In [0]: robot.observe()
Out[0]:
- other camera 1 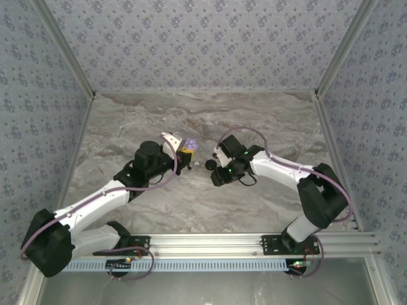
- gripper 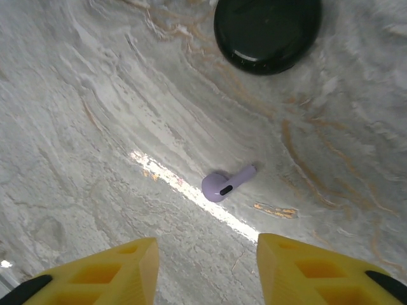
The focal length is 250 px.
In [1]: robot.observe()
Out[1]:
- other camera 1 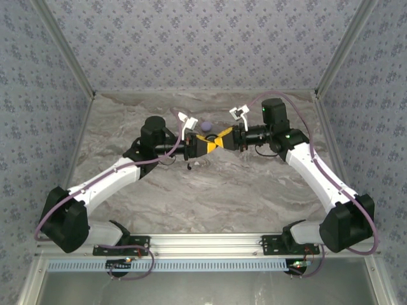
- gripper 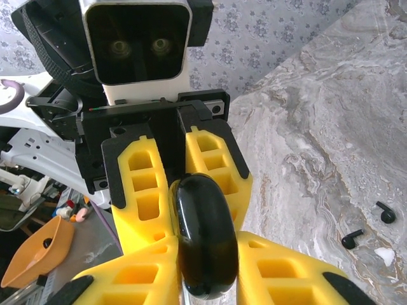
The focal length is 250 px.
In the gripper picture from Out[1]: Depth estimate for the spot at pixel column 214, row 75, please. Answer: Its depth is about 0.727m.
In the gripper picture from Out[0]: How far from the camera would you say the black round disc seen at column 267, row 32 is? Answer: Its depth is about 0.111m.
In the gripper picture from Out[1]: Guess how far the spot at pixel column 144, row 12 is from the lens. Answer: 0.096m or so.
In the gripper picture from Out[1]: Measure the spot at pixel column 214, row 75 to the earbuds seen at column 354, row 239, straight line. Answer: The distance is about 0.554m.
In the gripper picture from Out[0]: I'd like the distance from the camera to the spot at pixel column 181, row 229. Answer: It's 0.161m away.
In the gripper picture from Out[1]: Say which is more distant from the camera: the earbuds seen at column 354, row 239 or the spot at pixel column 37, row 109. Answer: That's the earbuds seen at column 354, row 239.
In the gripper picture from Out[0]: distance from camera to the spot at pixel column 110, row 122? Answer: Approximately 0.168m.
